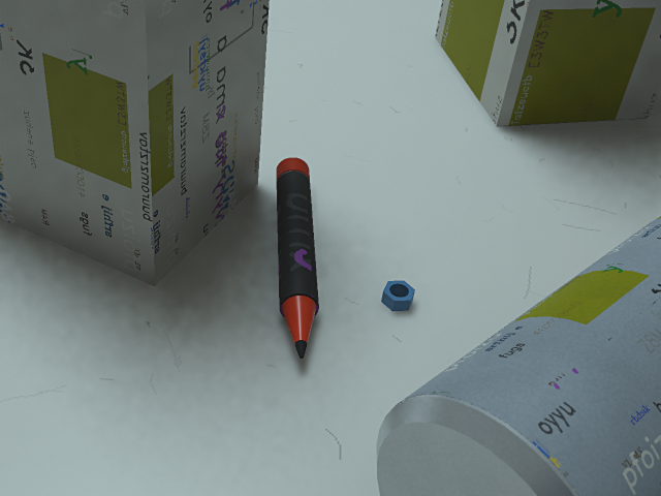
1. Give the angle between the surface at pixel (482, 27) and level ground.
90°
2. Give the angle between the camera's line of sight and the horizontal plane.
40°
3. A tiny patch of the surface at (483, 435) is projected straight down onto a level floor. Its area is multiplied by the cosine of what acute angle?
46°
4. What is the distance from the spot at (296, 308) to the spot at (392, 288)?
1.5 inches
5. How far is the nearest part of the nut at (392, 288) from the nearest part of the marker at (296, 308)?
0.9 inches
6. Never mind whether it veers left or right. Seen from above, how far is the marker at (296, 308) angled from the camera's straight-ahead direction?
8°
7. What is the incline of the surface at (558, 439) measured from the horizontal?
9°
